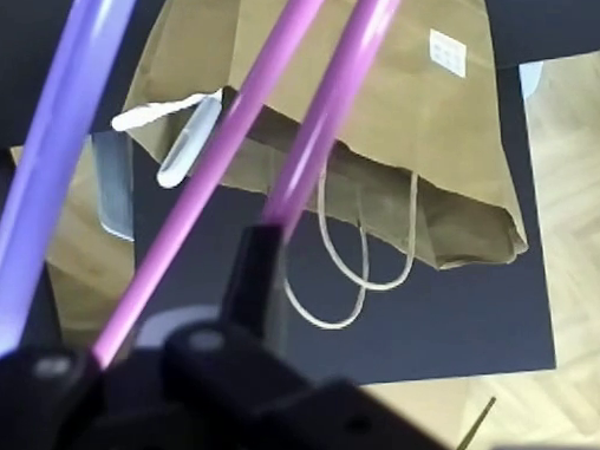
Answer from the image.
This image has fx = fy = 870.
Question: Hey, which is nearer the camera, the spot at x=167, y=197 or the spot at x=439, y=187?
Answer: spot at x=439, y=187

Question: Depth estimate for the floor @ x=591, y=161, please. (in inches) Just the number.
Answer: 78.8

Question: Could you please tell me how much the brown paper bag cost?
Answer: Sorry, the photo can't show its price.

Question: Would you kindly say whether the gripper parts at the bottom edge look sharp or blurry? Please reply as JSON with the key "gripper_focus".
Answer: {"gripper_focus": "blurry"}

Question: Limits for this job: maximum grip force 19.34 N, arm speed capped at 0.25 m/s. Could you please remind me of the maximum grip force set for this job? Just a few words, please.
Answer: 19.34 N

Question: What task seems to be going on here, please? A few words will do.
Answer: Possibly handling a paper bag, though it's unclear.

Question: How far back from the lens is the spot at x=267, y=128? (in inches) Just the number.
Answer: 26.1

